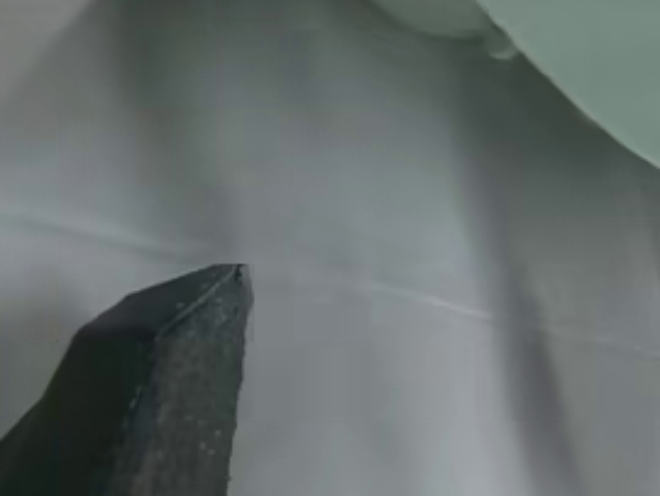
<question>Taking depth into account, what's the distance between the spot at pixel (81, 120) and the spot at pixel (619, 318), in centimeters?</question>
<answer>10.1</answer>
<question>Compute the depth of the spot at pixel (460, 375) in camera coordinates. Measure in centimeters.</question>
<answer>14.1</answer>
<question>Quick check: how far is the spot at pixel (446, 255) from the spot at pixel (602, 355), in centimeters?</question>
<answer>3.9</answer>
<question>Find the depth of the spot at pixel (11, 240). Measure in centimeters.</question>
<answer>10.6</answer>
